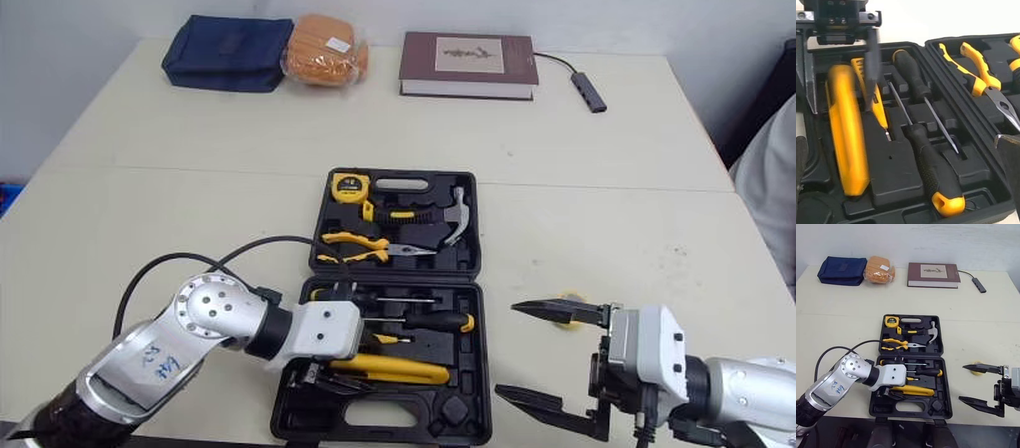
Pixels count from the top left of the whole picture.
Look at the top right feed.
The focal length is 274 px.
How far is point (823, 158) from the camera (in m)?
0.21
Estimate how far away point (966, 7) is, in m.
0.51
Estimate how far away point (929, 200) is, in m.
0.20
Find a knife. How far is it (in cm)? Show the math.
Location: (845, 135)
Edges: (831, 133), (862, 128)
Size in the image = √((862 - 831)² + (133 - 128)²) = 31 px
Real size ≈ 2.6 cm
Depth = focal length · real size / size in the image = 274 · 2.6 / 31 = 23.0 cm
